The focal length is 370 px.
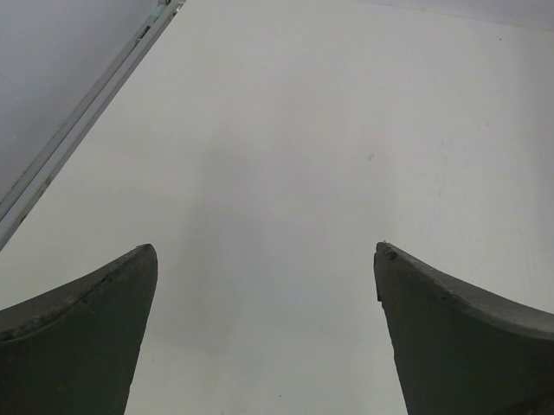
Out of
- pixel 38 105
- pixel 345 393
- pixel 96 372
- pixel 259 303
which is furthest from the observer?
pixel 38 105

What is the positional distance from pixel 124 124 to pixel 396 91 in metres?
0.257

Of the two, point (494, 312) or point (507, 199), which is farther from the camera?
point (507, 199)

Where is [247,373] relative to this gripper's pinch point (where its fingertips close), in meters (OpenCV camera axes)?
(-0.013, 0.079, 0.066)

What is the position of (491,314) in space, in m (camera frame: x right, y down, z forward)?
(0.045, 0.023, 0.079)

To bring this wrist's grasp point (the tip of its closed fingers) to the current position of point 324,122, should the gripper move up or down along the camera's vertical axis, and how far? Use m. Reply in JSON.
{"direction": "up", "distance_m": 0.095}

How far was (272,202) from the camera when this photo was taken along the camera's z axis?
0.284 metres

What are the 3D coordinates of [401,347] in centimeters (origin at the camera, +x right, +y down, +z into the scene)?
(4.1, 4.6, 12.2)

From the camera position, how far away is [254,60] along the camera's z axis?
15.00 inches

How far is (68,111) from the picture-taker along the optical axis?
14.96 inches

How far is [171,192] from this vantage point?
28.5 centimetres

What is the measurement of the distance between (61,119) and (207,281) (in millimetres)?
257

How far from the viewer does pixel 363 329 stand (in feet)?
0.763

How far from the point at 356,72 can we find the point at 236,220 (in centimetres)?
20.9

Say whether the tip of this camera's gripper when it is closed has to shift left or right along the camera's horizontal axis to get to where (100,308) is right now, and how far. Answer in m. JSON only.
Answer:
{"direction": "left", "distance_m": 0.042}

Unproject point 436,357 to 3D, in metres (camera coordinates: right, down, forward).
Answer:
(0.042, 0.039, 0.097)

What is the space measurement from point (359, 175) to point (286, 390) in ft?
0.560

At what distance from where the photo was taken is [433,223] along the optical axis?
279 mm

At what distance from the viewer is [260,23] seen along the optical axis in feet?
1.373

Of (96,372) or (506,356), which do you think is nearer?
(506,356)

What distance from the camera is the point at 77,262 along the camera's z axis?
0.250m

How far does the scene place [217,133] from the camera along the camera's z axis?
32.1 cm

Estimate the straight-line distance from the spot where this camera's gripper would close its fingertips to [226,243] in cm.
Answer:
11.8

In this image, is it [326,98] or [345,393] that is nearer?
[345,393]

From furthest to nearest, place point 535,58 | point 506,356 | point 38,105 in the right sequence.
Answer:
point 535,58 > point 38,105 > point 506,356

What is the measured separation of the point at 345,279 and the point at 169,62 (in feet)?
0.916

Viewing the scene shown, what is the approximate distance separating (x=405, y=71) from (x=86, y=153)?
313mm
